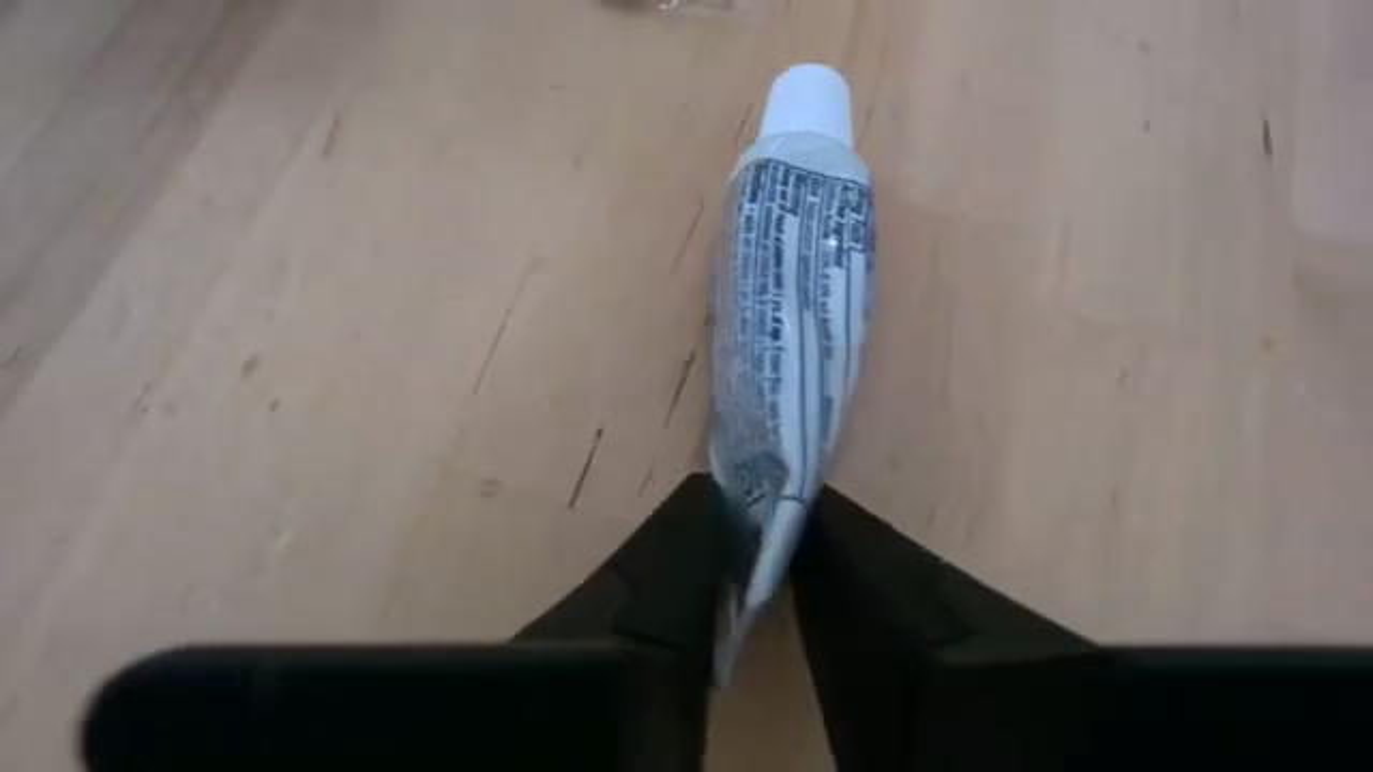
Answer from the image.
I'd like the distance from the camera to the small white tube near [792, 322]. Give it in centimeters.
about 8.6cm
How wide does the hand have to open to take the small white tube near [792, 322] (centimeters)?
about 1.8cm
